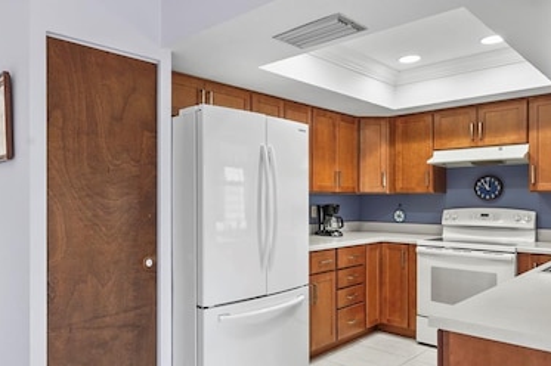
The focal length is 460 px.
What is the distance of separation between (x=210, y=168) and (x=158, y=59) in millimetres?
684

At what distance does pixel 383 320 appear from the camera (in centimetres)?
428

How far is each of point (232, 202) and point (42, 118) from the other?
105 cm

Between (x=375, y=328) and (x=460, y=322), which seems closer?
(x=460, y=322)

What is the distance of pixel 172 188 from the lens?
103 inches

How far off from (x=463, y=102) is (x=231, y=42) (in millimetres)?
2449

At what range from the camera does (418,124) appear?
15.0 feet

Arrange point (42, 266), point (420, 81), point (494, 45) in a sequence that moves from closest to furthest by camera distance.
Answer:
point (42, 266) → point (494, 45) → point (420, 81)

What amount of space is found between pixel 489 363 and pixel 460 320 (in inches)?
5.6

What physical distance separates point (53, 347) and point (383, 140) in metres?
3.58

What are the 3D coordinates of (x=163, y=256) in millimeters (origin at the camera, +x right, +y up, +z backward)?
(-634, -413, -2543)

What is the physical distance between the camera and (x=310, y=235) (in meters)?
4.53

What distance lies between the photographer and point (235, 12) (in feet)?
7.28

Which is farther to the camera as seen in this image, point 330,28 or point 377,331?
point 377,331

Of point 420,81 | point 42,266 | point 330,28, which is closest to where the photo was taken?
point 42,266

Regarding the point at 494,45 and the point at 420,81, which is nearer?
the point at 494,45

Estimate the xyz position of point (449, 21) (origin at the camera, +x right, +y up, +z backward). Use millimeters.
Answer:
(1114, 1035, -3121)

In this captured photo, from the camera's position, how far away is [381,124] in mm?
4717

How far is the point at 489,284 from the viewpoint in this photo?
3.61m

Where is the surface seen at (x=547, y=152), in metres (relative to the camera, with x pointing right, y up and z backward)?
(2.17, 0.23, -3.88)

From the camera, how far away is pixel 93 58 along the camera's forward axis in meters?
2.27

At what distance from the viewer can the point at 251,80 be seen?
3.28 m

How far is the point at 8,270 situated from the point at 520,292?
2.30 meters
